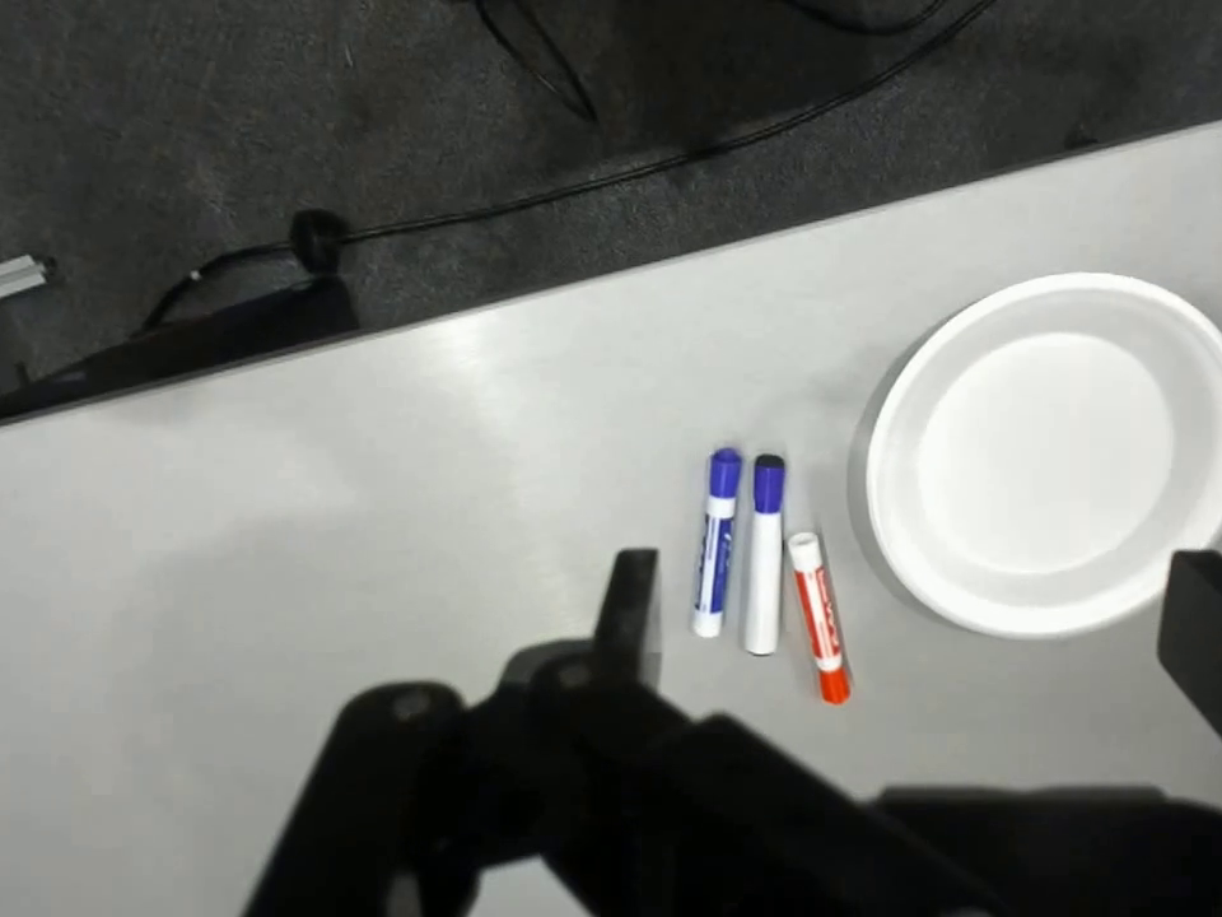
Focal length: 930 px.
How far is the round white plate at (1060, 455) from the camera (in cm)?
51.4
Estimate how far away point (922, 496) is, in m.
0.56
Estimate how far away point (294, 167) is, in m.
1.25
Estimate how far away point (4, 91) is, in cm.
121.7
